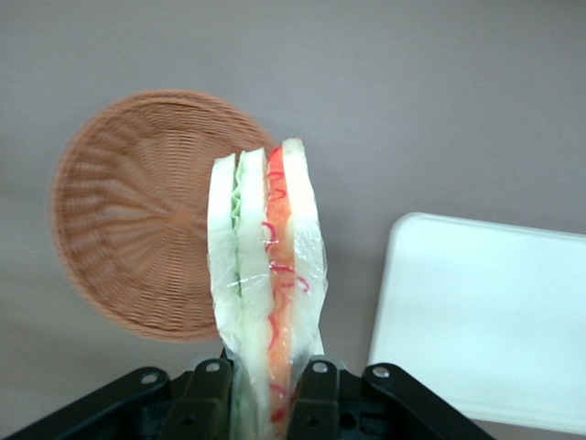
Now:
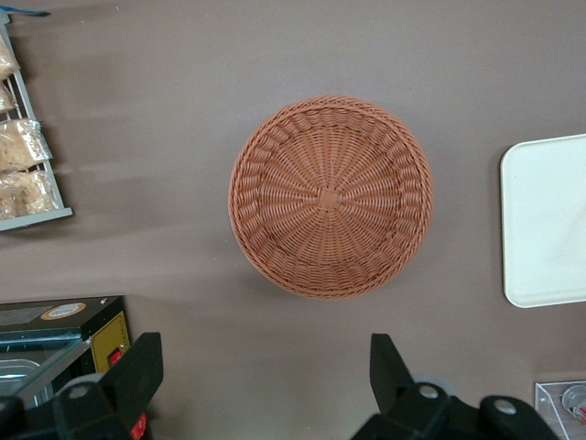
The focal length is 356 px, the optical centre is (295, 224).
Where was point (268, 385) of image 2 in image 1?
hidden
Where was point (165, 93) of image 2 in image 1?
[23, 36]
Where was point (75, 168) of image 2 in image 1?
out of view
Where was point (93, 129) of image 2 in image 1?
out of view
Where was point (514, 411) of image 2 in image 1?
on the gripper
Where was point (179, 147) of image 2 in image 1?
[25, 105]
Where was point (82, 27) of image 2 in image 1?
out of view
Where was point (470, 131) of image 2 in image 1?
[369, 185]
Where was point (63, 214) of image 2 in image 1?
out of view
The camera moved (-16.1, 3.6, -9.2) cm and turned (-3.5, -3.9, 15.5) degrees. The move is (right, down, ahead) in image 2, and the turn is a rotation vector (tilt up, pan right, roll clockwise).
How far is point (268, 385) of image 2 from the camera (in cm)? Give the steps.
Same point in image 1: hidden, so can't triangulate
Depth ≈ 63.2 cm
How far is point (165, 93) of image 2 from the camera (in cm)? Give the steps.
Same point in image 1: (23, 36)
Lens distortion: small
With the camera's turn undone = (23, 36) rotated by (3.5, 3.9, -15.5) degrees = (11, 94)
Parallax in x = 11 - 165 = -154 px
Pixels from centre = 11 - 295 = -284 px
Depth = (focal length × move right - pixels from centre × move ahead) / parallax = (356 × (-16.1) - (-284) × (-9.2)) / (-154) = (-5731.6 - 2612.8) / (-154) = -8344.4 / (-154) = 54.2 cm
